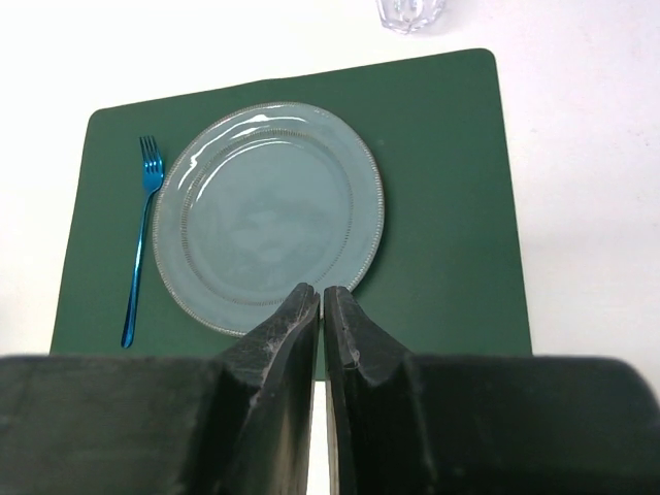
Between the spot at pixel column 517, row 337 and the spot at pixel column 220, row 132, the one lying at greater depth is the spot at pixel column 220, row 132.
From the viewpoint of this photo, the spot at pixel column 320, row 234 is 35.7 cm away.
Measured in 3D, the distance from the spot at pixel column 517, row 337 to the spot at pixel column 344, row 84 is 27.9 cm.
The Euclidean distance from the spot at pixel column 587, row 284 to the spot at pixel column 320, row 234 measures 21.3 cm.
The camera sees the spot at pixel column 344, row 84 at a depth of 40.0 cm.
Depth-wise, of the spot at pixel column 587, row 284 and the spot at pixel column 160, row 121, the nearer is the spot at pixel column 587, row 284.
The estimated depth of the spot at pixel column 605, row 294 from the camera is 29.9 cm.
